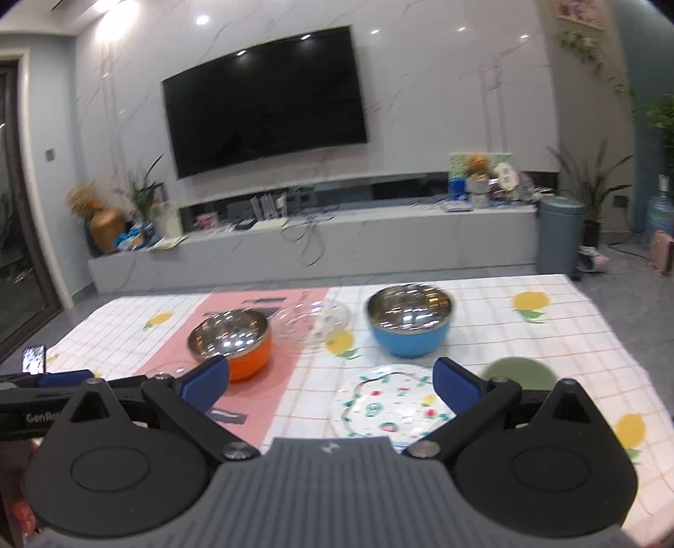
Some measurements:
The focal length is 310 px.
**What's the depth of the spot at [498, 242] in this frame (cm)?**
It's about 151.0 centimeters away.

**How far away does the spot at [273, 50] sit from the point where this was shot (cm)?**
About 138.6 centimeters.

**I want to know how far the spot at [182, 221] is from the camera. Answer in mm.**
2026 millimeters.

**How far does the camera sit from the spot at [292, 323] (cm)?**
Estimated at 56.6 centimeters.

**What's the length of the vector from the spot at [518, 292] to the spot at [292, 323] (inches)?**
That's roughly 17.3 inches.

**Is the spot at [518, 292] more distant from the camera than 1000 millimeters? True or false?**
False.

